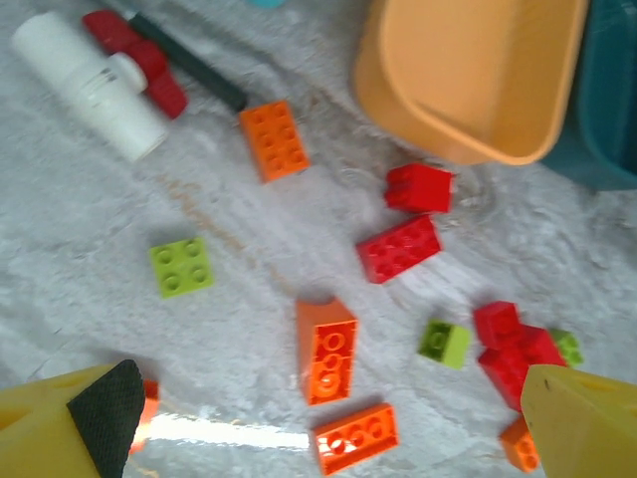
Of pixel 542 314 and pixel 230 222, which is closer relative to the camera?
pixel 230 222

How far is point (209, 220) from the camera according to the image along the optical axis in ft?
0.855

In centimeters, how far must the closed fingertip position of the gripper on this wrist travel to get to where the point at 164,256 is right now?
17.0

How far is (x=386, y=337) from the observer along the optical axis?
31.1cm

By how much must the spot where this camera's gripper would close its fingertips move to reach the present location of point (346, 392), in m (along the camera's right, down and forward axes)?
(0.015, 0.074, 0.184)

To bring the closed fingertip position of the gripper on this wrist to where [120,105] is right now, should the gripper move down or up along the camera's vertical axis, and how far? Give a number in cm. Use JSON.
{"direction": "up", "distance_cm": 10.8}

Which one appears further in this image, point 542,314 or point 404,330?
point 542,314

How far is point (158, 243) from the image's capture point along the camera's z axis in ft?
0.814

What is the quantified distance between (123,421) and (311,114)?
0.806 feet

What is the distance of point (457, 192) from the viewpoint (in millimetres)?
341

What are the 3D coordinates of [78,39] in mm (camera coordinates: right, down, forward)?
(-129, -105, 203)

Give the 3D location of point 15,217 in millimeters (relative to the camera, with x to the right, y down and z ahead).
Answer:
(-175, -12, 219)

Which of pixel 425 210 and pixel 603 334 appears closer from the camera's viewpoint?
pixel 425 210

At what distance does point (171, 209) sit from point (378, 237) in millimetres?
146

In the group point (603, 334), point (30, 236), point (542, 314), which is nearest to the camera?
point (30, 236)

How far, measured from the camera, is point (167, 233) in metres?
0.250

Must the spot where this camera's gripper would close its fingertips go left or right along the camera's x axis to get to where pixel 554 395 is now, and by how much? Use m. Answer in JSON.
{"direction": "right", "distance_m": 0.047}

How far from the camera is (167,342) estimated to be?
0.817 ft

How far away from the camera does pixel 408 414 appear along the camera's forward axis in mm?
318

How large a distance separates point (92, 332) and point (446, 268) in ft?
0.876

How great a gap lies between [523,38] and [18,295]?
0.432 m

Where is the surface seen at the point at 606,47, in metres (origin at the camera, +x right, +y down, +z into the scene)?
(0.308, -0.209, 0.421)

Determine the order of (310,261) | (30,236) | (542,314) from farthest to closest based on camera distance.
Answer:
(542,314)
(310,261)
(30,236)

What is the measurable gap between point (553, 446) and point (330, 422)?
0.753ft

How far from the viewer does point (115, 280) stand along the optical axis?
0.238 meters

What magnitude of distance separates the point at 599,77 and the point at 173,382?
50.3 cm

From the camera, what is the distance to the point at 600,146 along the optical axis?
412mm
